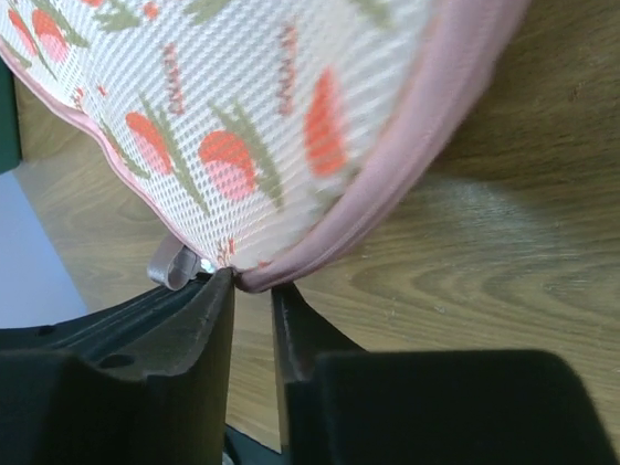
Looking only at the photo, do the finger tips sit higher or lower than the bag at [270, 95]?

lower

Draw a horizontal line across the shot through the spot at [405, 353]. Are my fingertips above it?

yes

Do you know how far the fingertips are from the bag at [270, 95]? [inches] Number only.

2.5

